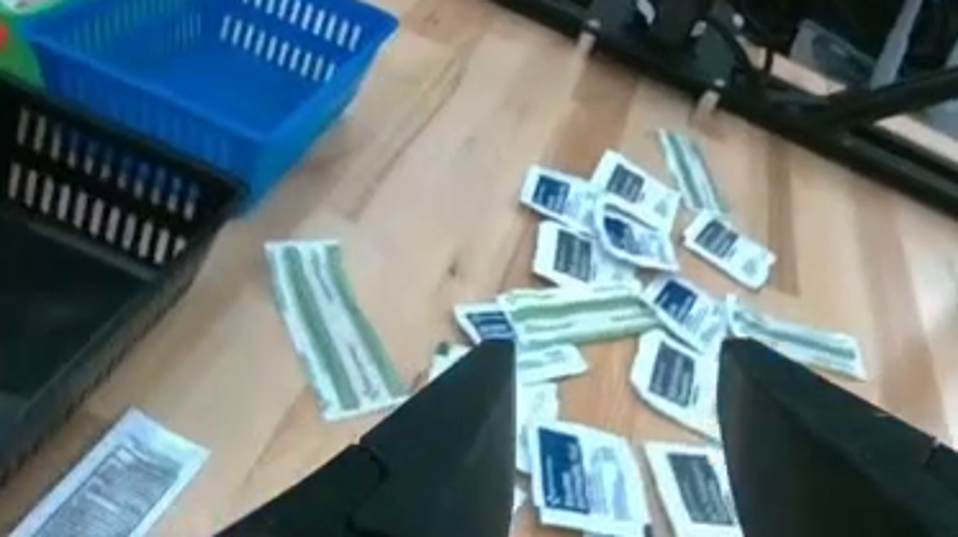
how far from the blue bin at (214, 50) are the gripper tips right now
Measure in millimeters. 418 mm.
How far forward of the tool tip is the white printed packet at (722, 245), along the tool axis (millimeters)? 377 mm.
Is the white printed packet at (722, 245) positioned to the left or right of the gripper in this frame? Right.
